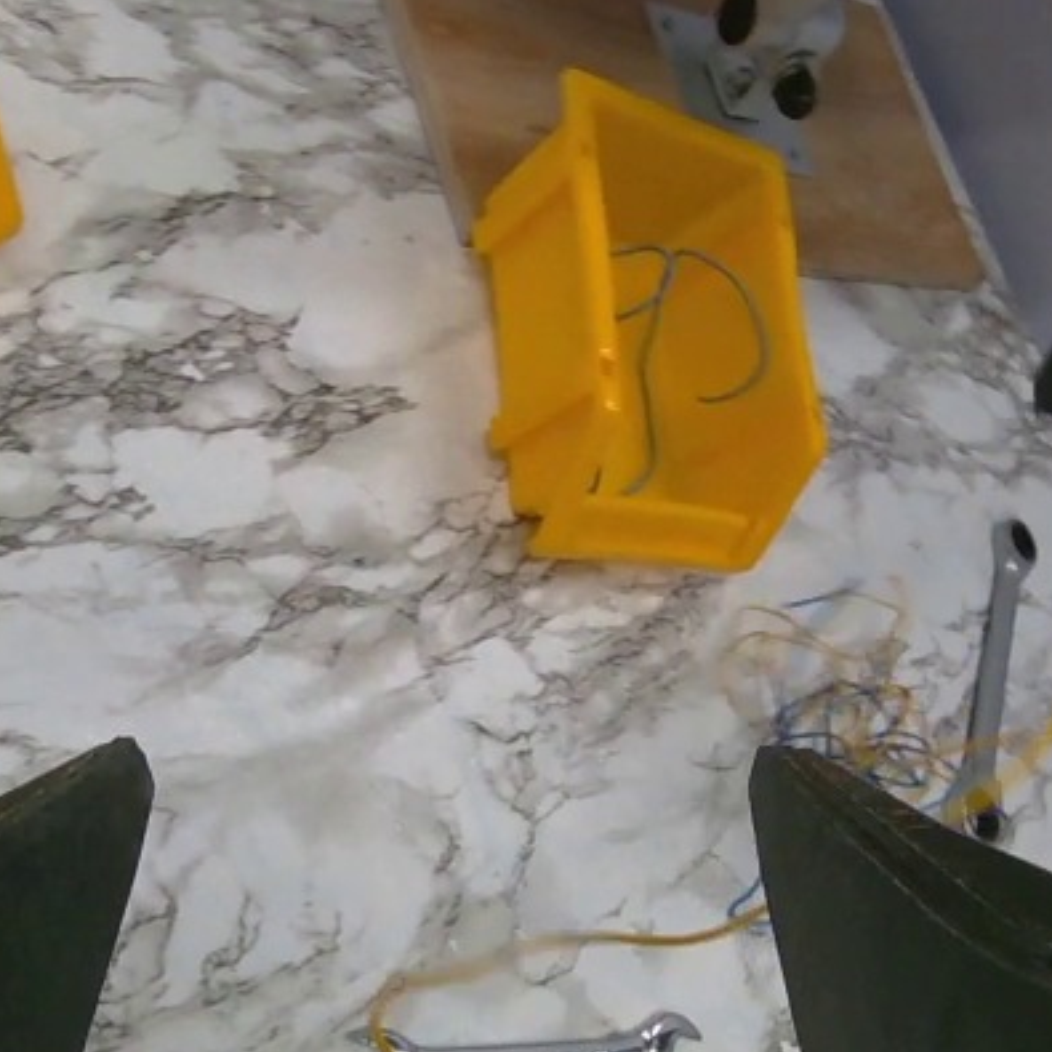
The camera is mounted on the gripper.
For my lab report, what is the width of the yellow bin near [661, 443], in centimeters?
Probably around 12.9 cm.
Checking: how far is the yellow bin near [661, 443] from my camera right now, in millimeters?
The camera is 490 mm from the yellow bin near [661, 443].
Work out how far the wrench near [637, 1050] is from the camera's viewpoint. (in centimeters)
Approximately 39.3 cm.
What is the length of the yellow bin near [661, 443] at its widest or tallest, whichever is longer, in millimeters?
Around 184 mm long.
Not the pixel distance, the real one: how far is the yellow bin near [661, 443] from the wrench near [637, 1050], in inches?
Around 10.5 in, point to point.
